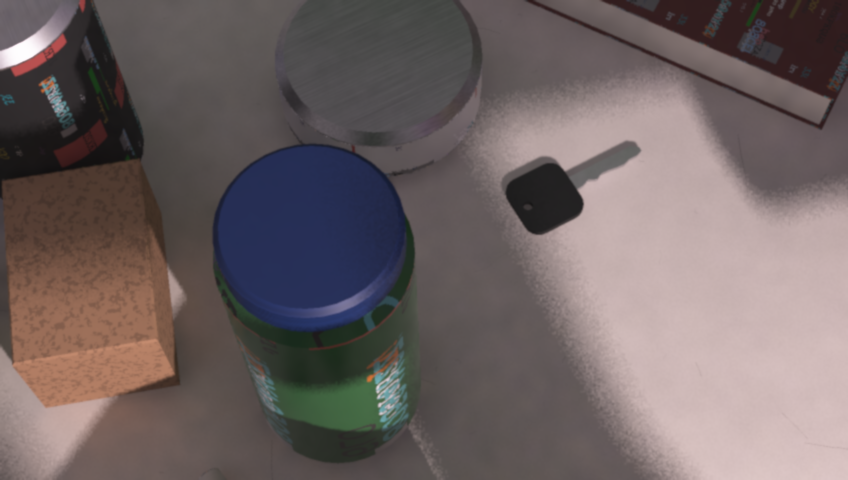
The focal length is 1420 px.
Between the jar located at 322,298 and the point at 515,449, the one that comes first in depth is the jar located at 322,298.
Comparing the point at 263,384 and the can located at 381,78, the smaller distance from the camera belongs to the point at 263,384.
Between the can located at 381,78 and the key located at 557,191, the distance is 9 cm.
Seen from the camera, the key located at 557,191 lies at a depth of 58 cm.
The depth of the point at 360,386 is 46 cm.
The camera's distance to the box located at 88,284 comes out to 52 cm.
